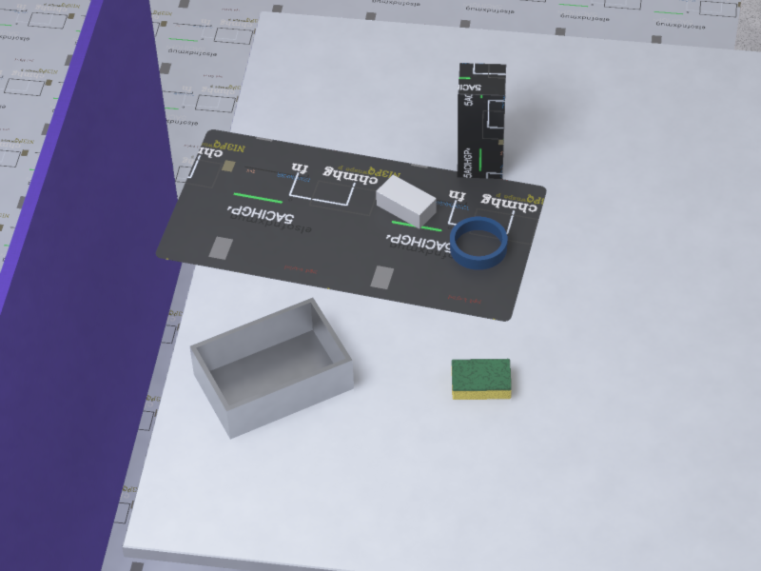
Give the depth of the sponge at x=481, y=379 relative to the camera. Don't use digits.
three hundred twenty-two centimetres
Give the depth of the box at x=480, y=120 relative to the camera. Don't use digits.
three hundred forty-two centimetres
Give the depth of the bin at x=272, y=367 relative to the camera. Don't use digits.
three hundred twenty-eight centimetres
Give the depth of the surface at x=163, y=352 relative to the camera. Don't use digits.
four hundred nineteen centimetres
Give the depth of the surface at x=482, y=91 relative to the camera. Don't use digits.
three hundred thirty-eight centimetres
